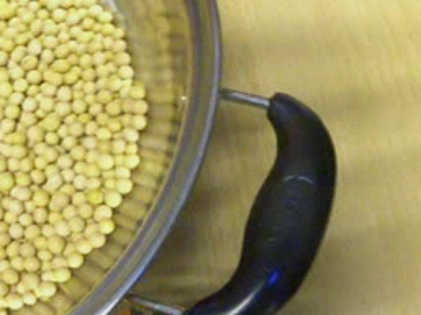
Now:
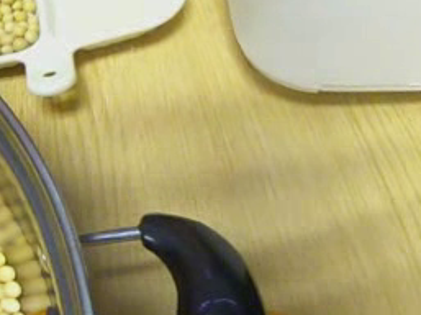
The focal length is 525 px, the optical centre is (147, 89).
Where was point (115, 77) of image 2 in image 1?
out of view
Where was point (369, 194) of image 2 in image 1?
out of view
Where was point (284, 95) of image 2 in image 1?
out of view
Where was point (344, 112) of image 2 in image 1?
out of view
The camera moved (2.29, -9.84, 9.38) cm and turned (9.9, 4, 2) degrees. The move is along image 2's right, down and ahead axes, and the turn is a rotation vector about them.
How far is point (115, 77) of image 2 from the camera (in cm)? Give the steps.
In image 1: out of view, so can't triangulate
Estimated depth ~ 24.4 cm
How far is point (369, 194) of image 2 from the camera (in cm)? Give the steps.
In image 1: out of view, so can't triangulate
Estimated depth ~ 19.4 cm
